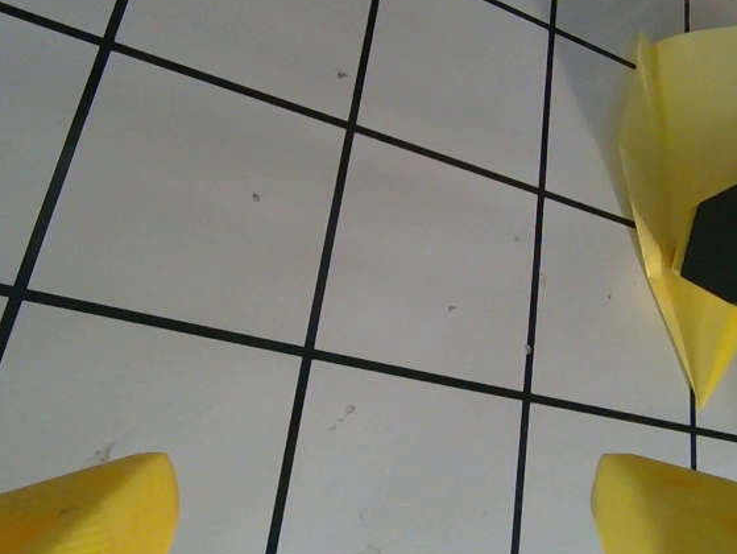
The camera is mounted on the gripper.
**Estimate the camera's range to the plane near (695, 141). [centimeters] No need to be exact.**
29 cm

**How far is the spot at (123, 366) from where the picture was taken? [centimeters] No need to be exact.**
18 cm

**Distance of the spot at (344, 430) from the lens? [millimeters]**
197 mm

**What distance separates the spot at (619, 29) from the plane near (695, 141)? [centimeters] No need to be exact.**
8 cm

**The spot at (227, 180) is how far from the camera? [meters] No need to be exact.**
0.20 m

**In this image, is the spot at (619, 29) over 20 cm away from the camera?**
yep

